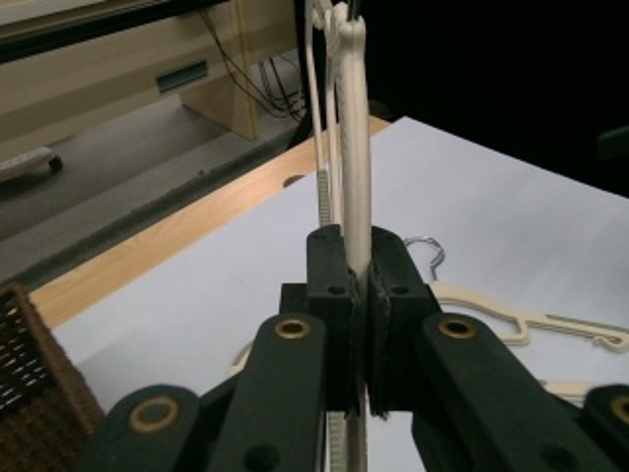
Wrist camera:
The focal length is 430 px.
* **more distant of the surface at <177, 177> / the wooden bench at pixel <85, 87>:** the surface at <177, 177>
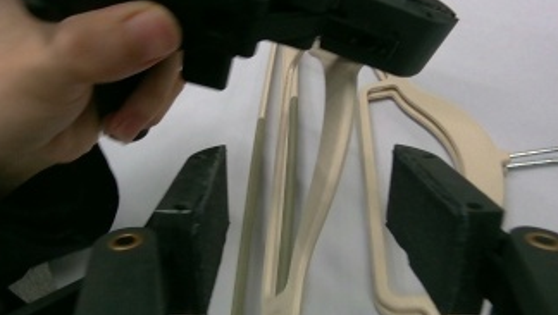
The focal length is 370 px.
* **more distant of the surface at <128, 64> / the surface at <279, 216>:** the surface at <279, 216>
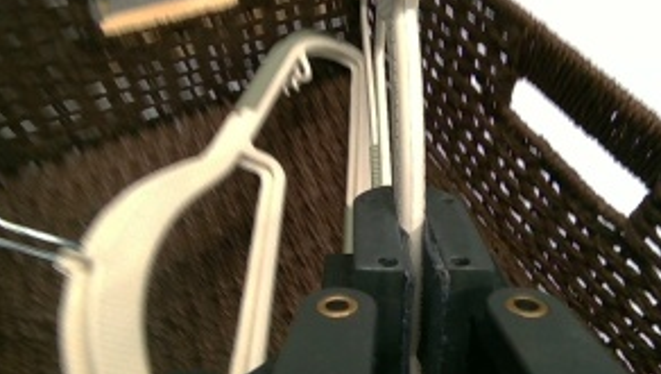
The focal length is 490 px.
* **more distant of the surface at <139, 143> / the brown wicker basket at pixel <598, 257>:** the surface at <139, 143>
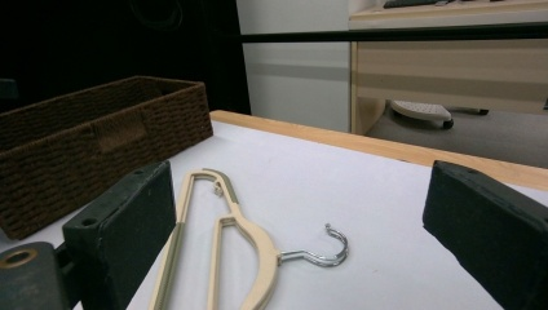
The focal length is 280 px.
* **more distant of the basket at pixel <97, 149> / the surface at <374, 113>:** the surface at <374, 113>
